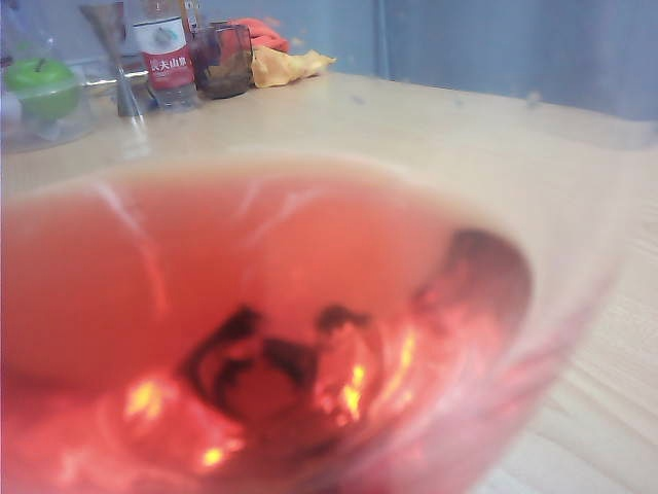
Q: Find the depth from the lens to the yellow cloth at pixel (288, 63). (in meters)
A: 0.844
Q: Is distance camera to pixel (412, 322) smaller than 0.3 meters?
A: Yes.
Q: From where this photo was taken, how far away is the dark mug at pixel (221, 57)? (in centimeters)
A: 77.9
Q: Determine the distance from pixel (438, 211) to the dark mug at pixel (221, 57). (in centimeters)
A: 58.3
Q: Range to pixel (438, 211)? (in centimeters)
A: 34.7
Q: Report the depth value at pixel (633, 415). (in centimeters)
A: 18.7
